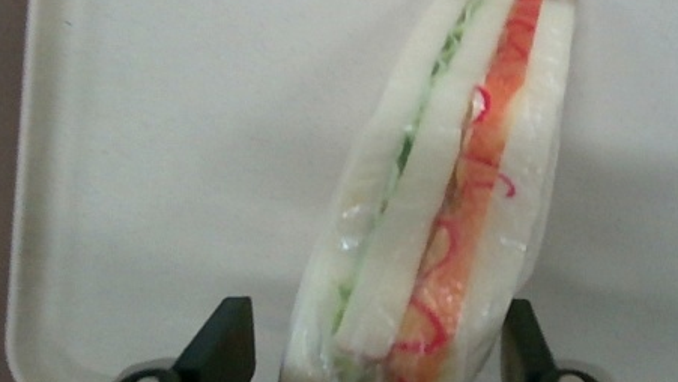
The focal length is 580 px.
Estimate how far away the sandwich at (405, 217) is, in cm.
14.4
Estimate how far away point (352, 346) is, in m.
0.135
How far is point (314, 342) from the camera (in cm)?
13.8
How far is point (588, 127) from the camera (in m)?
0.216
